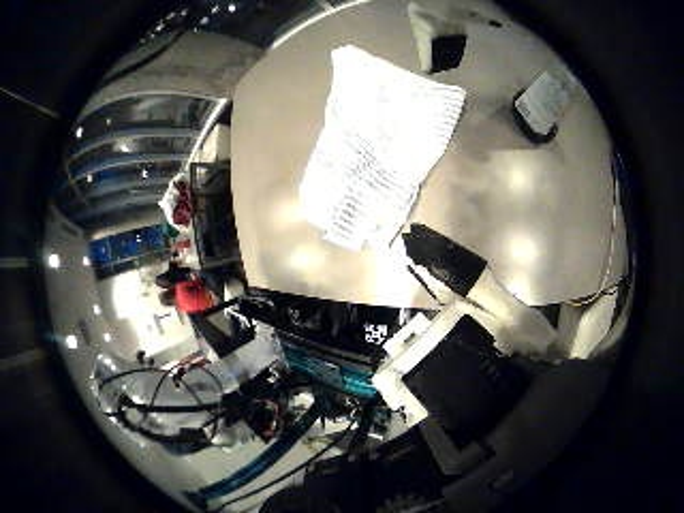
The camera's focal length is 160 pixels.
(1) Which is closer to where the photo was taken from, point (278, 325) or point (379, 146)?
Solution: Point (379, 146).
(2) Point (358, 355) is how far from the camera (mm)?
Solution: 291 millimetres.
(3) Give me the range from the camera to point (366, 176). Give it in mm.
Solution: 241 millimetres.
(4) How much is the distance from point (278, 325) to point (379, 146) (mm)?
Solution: 504 millimetres.
